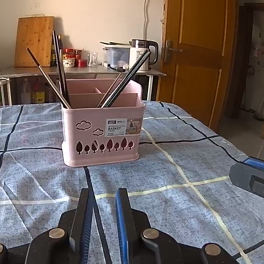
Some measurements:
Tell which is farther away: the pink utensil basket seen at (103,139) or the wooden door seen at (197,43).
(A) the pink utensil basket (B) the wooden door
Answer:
B
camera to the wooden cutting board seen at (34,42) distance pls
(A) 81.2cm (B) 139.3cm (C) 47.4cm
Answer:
B
